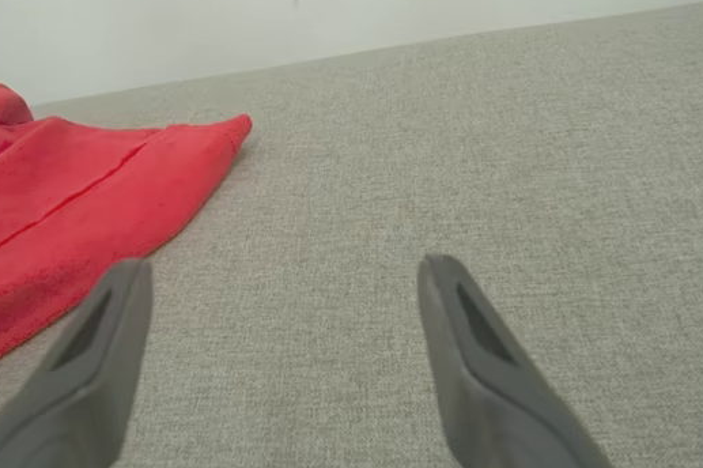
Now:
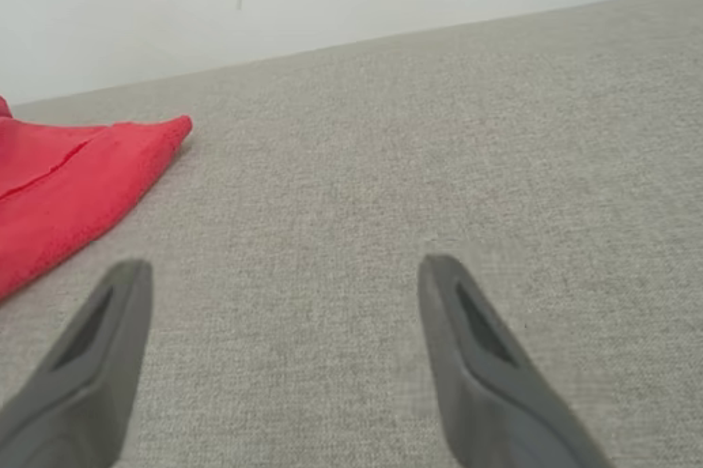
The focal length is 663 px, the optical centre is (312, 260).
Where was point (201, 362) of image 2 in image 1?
[274, 390]
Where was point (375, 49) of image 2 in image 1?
[445, 51]
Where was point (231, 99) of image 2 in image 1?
[294, 102]
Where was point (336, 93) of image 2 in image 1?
[406, 97]
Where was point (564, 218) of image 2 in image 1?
[671, 245]
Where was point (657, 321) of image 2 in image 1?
out of view
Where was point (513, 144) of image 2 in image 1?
[606, 160]
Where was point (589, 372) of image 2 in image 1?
out of view
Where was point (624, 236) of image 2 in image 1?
out of view
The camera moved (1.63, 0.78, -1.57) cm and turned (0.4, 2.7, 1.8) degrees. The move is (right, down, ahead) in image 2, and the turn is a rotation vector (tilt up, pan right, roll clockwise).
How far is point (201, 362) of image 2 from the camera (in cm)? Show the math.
Match in image 1: (274, 390)
Lens distortion: small
Corrected for the turn = (274, 390) rotated by (-0.4, -2.7, -1.8) degrees = (247, 397)
Parallax in x = 247 - 201 = 46 px
Pixels from centre = 247 - 312 = -65 px
Depth = (focal length × move right - pixels from centre × move ahead) / parallax = (663 × 1.63 - (-65) × (-1.57)) / 46 = (1080.69 - 102.05) / 46 = 978.64 / 46 = 21.3 cm
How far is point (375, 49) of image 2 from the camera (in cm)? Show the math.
Match in image 1: (445, 51)
Lens distortion: small
Corrected for the turn = (445, 51) rotated by (-0.4, -2.7, -1.8) degrees = (406, 54)
Parallax in x = 406 - 375 = 31 px
Pixels from centre = 406 - 312 = 94 px
Depth = (focal length × move right - pixels from centre × move ahead) / parallax = (663 × 1.63 - 94 × (-1.57)) / 31 = (1080.69 - (-147.58)) / 31 = 1228.27 / 31 = 39.6 cm
